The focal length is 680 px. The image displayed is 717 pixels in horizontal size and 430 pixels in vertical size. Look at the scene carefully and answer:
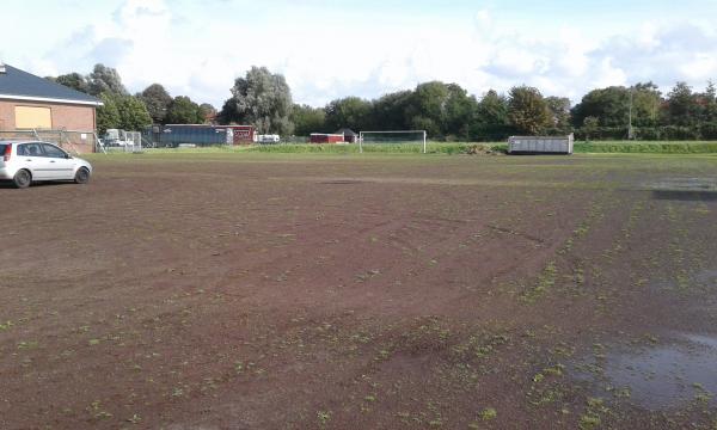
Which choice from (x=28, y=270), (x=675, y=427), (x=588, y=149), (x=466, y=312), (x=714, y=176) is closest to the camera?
(x=675, y=427)

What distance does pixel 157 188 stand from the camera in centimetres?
2217

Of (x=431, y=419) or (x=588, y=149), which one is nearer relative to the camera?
(x=431, y=419)

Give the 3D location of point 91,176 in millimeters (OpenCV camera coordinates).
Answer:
(-10655, -1549, 27016)

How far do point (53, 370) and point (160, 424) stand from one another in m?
1.47

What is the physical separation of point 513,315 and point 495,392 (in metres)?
2.11

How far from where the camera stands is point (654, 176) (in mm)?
29281

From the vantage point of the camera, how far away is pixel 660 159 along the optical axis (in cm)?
5106

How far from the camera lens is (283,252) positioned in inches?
411

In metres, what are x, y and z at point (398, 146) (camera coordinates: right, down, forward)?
(4.46, -7.65, 75.44)

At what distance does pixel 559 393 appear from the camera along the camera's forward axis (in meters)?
4.99

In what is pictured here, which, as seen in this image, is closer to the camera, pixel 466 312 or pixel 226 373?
pixel 226 373

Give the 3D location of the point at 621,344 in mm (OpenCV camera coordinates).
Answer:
(2389, 1176, 6141)

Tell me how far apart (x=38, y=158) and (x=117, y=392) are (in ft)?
63.8

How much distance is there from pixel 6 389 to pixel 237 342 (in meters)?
1.88

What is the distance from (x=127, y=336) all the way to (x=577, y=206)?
13.4 metres

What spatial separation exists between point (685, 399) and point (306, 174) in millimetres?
26129

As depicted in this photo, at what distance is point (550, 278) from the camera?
8.73 m

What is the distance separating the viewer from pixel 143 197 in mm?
18984

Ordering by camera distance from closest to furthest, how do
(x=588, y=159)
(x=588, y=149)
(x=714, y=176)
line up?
(x=714, y=176)
(x=588, y=159)
(x=588, y=149)

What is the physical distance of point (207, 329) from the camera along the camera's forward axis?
6.48m

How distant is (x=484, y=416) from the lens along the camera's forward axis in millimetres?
4582

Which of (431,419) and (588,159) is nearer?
(431,419)
